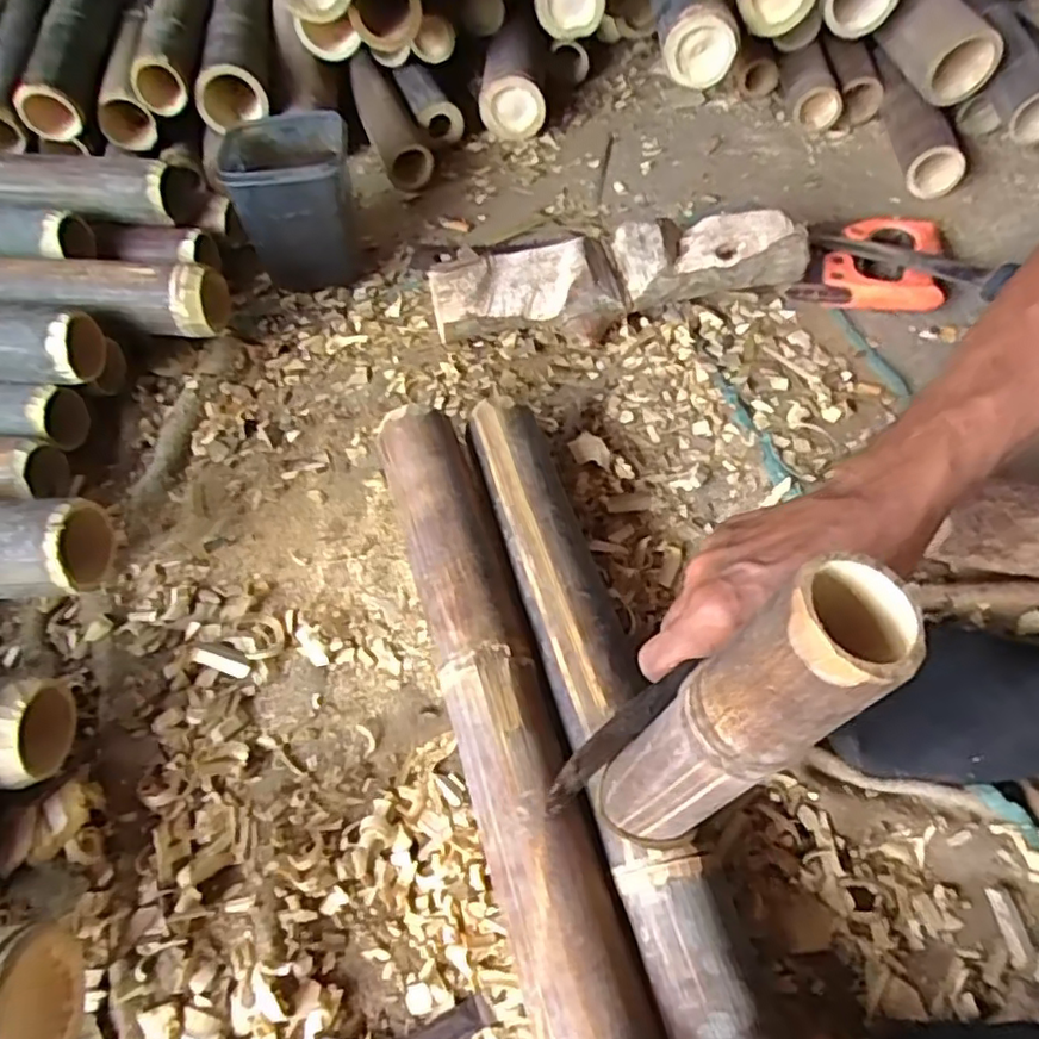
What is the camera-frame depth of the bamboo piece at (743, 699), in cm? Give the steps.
Edge pixels: (601, 813), (906, 588)
Actual size across the view ≈ 16.7 cm
Size in the image = √((906 - 601)² + (813 - 588)²) = 379 px
Focal length ≈ 750 px
Distance = focal length · actual size / size in the image = 750 · 16.7 / 379 = 33.0 cm
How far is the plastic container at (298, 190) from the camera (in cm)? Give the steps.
Edge pixels: (291, 111), (291, 290)
Actual size across the view ≈ 17.3 cm
Size in the image = 290 - 111 = 179 px
Distance = focal length · actual size / size in the image = 750 · 17.3 / 179 = 72.5 cm
